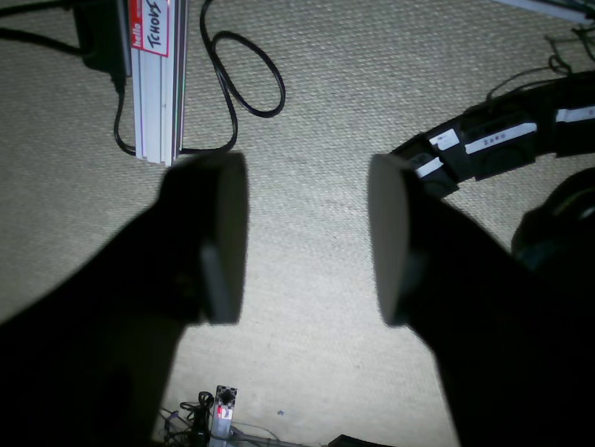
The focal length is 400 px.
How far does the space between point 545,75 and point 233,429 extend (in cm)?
150.7

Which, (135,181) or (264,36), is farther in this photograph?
(135,181)

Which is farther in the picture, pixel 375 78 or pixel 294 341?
pixel 294 341

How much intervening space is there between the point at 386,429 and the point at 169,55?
1394 millimetres

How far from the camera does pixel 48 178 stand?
835 mm

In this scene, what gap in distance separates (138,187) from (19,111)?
24.5 cm

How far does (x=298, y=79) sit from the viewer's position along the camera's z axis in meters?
0.63

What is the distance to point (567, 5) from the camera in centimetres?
43.7

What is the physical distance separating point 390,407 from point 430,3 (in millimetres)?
1192

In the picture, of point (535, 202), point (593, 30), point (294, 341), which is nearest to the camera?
point (593, 30)

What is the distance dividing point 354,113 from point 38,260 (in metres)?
0.86

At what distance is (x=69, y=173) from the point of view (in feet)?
2.69

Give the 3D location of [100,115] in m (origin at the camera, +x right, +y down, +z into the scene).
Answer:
(-0.358, -0.197, 0.725)

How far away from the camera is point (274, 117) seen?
67.6cm

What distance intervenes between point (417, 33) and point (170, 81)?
35.3 centimetres

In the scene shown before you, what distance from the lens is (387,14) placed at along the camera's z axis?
0.55m

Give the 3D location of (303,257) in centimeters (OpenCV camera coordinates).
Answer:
(1.4, 7.5, 88.9)

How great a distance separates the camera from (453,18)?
54.2cm

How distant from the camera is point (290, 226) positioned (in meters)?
0.83

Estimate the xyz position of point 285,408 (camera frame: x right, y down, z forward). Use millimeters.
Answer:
(-41, 634, 1378)

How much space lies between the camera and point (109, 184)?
0.83 m

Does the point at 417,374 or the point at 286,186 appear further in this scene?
the point at 417,374

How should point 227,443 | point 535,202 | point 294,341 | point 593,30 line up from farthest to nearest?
point 227,443, point 294,341, point 535,202, point 593,30
